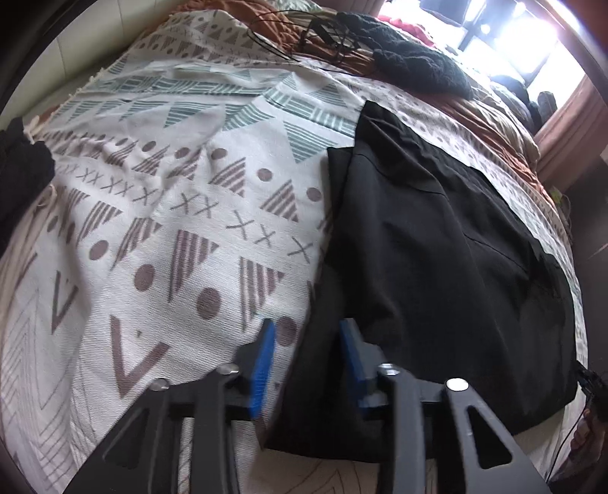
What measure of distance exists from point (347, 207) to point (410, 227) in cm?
5.3

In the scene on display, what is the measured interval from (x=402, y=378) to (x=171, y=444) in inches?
3.21

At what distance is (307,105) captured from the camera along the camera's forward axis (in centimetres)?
27.7

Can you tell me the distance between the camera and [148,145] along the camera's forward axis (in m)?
0.173

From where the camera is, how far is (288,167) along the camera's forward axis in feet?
0.659

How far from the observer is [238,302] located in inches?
4.98

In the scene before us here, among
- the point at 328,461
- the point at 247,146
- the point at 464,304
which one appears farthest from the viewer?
the point at 247,146

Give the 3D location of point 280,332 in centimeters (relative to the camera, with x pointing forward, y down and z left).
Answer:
(12.6, 3.8, 1.4)

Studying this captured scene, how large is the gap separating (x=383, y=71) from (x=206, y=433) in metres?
0.729

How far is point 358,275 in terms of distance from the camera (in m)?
0.142

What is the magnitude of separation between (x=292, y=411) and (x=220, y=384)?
55 millimetres

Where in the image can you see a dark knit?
[414, 68]

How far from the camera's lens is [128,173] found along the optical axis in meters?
0.152

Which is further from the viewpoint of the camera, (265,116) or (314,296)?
(265,116)

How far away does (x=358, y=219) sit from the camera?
160 mm

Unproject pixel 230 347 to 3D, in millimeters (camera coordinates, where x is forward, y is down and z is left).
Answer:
(114, 44, 39)

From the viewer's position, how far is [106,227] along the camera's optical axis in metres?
0.119

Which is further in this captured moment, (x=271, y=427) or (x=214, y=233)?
(x=214, y=233)
